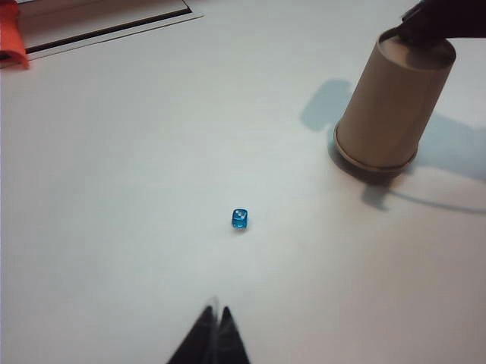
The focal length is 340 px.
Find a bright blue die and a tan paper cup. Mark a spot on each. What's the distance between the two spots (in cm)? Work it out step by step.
Bright blue die: pixel (241, 218), depth: about 26.7 cm
Tan paper cup: pixel (391, 106), depth: about 25.3 cm
Difference in the image plane: about 13.9 cm
Depth difference = 26.7 - 25.3 = 1.4 cm
Distance = sqrt(difference in the image plane^2 + depth difference^2) = sqrt(13.9^2 + 1.4^2) = 14.0 cm
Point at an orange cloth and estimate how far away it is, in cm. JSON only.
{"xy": [11, 34], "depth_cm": 41.0}
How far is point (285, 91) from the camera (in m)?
0.38
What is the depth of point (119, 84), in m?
0.38
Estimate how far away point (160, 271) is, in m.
0.26
